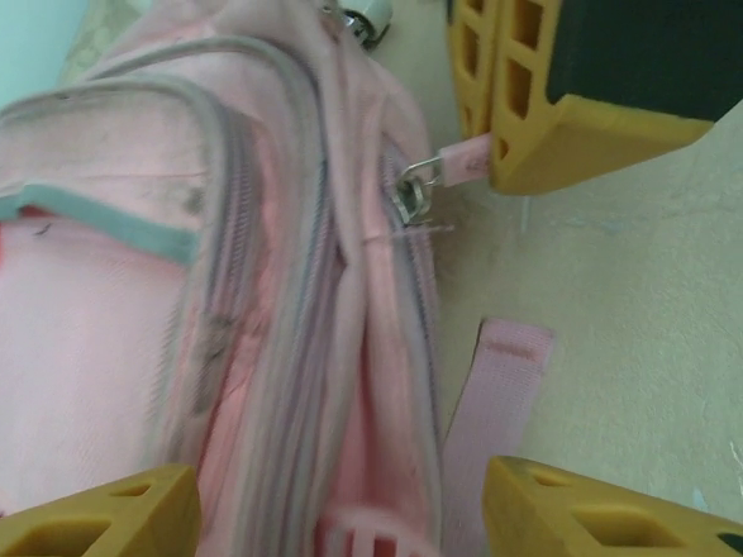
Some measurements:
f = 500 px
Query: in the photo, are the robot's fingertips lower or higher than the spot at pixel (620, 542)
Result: higher
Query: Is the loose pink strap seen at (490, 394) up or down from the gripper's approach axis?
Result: down
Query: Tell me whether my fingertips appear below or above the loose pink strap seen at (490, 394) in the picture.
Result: below
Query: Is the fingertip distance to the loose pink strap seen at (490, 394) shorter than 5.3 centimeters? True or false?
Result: false
